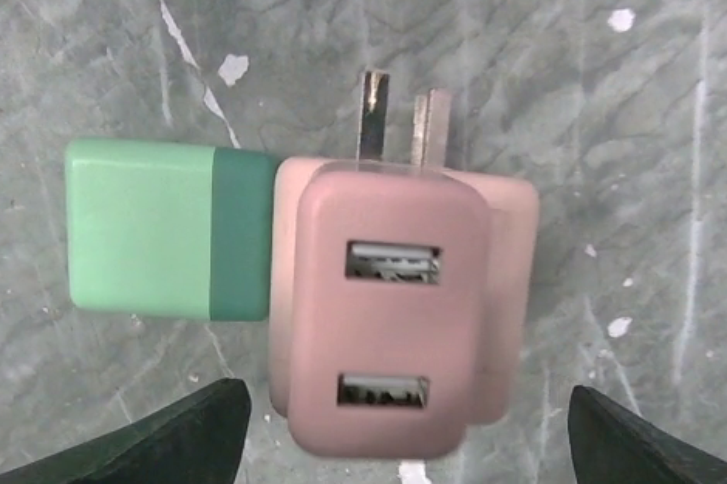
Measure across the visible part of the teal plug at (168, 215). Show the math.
Physical size ≈ 4.0 cm
Edges: (160, 316), (174, 144)
Size in pixels = sqrt((174 - 160)^2 + (316 - 144)^2) = 173 px
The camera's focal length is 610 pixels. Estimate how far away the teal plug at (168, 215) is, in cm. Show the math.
Distance from the camera = focal length * physical size / size in pixels = 610 * 4.0 / 173 = 14.1 cm
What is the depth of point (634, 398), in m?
0.21
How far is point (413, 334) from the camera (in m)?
0.08
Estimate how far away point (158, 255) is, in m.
0.14
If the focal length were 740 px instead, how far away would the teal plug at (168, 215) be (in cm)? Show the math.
Distance from the camera = focal length * physical size / size in pixels = 740 * 4.0 / 173 = 17.1 cm
